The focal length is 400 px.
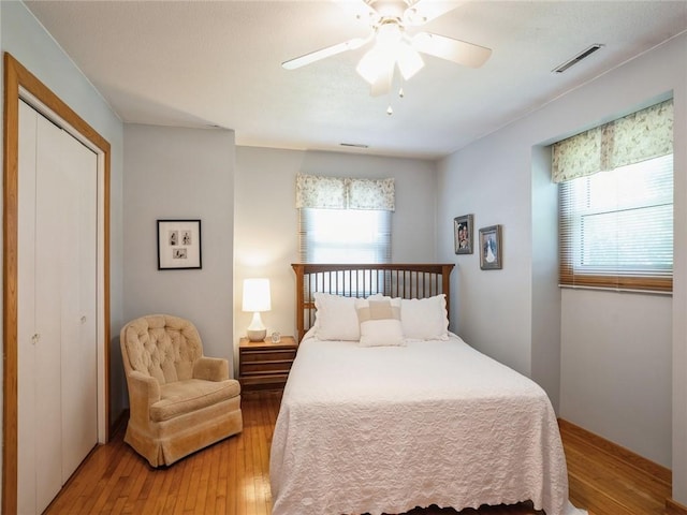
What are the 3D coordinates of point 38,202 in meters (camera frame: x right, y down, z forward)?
(-1.56, -0.28, 2.02)

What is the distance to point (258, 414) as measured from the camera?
3.51 m

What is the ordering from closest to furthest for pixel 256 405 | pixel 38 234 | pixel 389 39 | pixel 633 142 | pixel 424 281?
pixel 389 39
pixel 38 234
pixel 633 142
pixel 256 405
pixel 424 281

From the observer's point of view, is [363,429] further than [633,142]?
No

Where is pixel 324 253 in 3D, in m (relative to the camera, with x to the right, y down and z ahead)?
(-0.21, -0.04, 4.36)

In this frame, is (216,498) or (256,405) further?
(256,405)

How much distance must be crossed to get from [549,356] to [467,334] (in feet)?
3.22

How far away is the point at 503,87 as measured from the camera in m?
2.72

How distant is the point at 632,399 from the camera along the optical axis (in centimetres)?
268

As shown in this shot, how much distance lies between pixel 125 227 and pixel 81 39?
64.3 inches

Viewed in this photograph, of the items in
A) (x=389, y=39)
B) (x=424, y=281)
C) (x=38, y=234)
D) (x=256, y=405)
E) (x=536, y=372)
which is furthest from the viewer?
(x=424, y=281)

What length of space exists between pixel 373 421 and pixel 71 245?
2.08 meters

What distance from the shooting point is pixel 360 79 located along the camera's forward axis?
2.61m

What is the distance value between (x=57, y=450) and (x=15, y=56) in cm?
205

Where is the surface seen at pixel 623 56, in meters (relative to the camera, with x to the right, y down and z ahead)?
(1.64, -1.18, 2.31)

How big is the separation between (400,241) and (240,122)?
2218mm

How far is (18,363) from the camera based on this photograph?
1815 millimetres

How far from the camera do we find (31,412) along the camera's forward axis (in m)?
1.93

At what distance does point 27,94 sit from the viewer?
187cm

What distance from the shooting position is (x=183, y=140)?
3525 millimetres

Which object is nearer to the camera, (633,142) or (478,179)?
(633,142)

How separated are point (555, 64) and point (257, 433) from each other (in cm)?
330

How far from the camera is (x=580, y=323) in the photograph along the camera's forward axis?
3.09m
